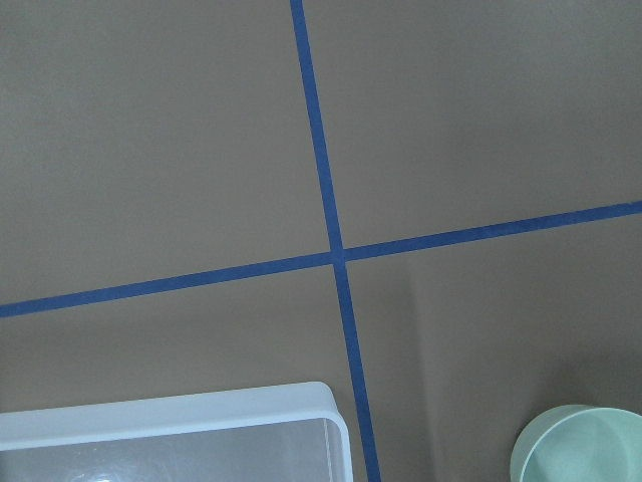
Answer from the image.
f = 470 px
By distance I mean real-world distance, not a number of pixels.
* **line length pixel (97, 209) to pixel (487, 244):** 30.9 cm.
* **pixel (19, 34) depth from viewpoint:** 37.7 cm.
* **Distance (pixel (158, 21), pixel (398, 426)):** 37.3 cm.
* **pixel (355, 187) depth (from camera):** 36.9 cm.
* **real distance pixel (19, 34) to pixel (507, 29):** 39.5 cm.
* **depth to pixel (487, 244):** 36.6 cm.
